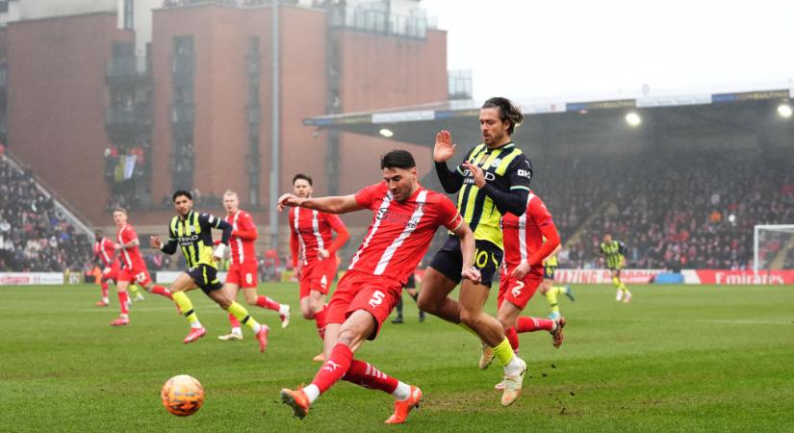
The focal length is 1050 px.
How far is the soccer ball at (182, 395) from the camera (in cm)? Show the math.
Edges: (160, 395), (204, 395)
Actual size ~ 31.3 cm
Apparent size = 204 - 160 = 44 px
Depth = focal length * actual size / apparent size = 1050 * 31.3 / 44 = 746.9 cm
